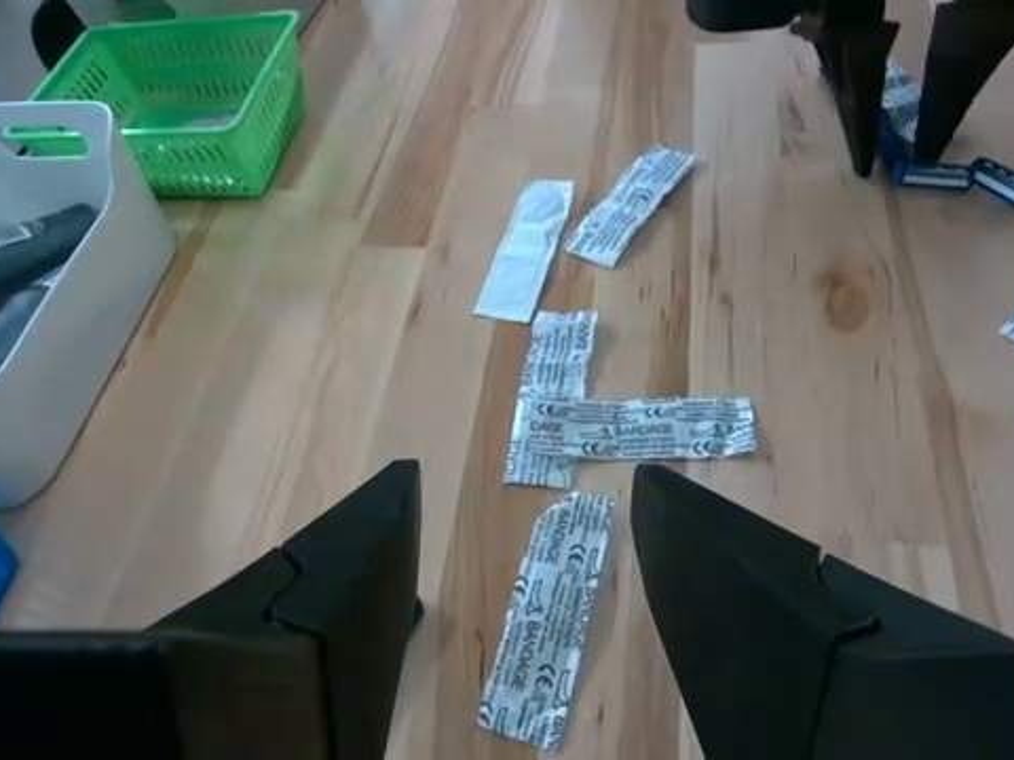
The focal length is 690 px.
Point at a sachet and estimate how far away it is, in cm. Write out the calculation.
Location: (552, 615)
Edges: (510, 606), (588, 626)
Apparent size = √((588 - 510)² + (626 - 606)²) = 81 px
True size ≈ 2.8 cm
Distance from the camera = focal length × true size / apparent size = 690 × 2.8 / 81 = 23.9 cm
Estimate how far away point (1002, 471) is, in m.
0.245
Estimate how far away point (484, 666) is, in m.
0.240
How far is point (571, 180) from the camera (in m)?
0.367
